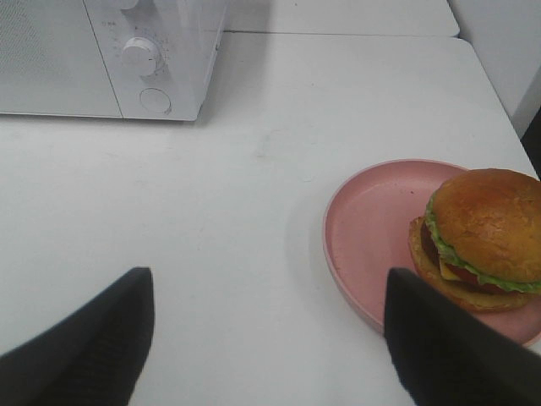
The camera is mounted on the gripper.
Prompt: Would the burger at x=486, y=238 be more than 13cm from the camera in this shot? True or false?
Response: True.

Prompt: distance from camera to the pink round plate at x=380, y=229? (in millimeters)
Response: I'd say 420mm.

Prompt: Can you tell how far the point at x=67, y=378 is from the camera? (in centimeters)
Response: 6.8cm or so.

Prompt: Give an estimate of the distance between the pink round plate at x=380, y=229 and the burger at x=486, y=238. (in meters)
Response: Just about 0.117m.

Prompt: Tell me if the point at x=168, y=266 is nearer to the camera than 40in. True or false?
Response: True.

